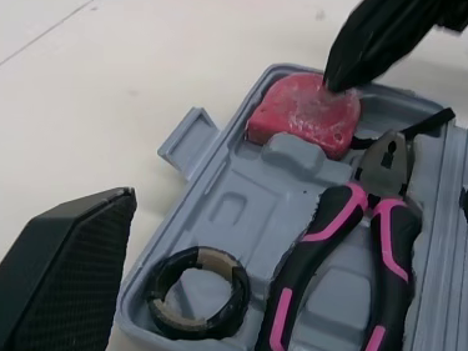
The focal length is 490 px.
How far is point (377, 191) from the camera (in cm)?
24.7
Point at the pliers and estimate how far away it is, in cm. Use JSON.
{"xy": [378, 186], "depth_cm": 25.0}
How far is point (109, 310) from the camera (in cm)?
8.7
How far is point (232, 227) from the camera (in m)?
0.238
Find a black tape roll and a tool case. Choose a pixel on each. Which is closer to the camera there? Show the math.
Black tape roll: at (222, 324), depth ≈ 19.3 cm
Tool case: at (247, 201), depth ≈ 25.0 cm
Depths: 19.3 < 25.0
Closer to the camera: black tape roll
